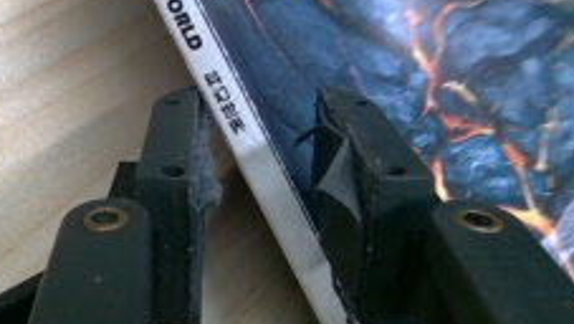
hey which is further back, the surface at (x=1, y=41) or the surface at (x=372, y=110)
Answer in a sentence.
I'd go with the surface at (x=1, y=41).

Less than 20 cm between the lens and the surface at (x=269, y=191)?
yes

Distance between the surface at (x=259, y=218) and the surface at (x=269, y=191) please
Round it. Answer in a sentence.
I get 5 cm.

From where this photo was taken, how far away is the surface at (x=259, y=218)? Round it. Answer in a sentence.
The depth is 14 cm.

What's the depth of the surface at (x=347, y=18) in this frame? Round it. Answer in a sentence.
That's 14 cm.

